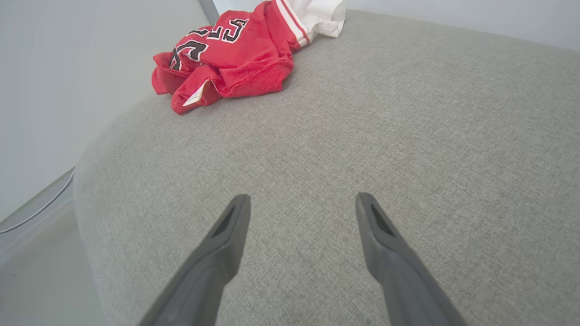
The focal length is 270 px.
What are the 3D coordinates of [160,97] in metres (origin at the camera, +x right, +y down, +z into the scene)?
(-0.189, -0.095, 0.411)

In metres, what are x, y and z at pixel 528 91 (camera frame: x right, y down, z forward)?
(0.187, -0.057, 0.193)

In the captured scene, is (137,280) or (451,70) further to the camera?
(451,70)

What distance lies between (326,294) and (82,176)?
0.364 metres

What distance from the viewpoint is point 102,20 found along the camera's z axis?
807 mm

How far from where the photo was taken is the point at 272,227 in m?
0.183

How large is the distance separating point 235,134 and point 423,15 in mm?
444

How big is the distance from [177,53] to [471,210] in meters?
0.348

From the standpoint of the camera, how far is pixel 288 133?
240mm

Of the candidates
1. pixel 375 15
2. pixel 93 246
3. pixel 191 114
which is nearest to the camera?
pixel 93 246

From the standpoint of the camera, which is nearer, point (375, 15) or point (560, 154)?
point (560, 154)

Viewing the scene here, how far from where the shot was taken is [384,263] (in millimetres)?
75

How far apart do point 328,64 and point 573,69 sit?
8.70 inches

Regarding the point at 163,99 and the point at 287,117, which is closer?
the point at 287,117

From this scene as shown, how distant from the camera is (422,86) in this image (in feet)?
0.753

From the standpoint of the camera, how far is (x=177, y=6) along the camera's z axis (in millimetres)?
914

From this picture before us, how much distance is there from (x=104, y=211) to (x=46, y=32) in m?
0.742

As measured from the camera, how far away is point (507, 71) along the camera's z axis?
0.217 metres

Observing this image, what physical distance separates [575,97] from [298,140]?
0.702 ft

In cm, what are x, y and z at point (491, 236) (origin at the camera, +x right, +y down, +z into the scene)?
(11.0, 3.9, 12.9)

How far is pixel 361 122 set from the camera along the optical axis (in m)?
0.219

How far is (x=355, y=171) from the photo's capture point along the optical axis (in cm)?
18.8

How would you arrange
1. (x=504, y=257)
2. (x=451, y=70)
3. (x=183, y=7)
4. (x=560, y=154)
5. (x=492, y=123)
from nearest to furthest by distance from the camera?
(x=504, y=257) → (x=560, y=154) → (x=492, y=123) → (x=451, y=70) → (x=183, y=7)
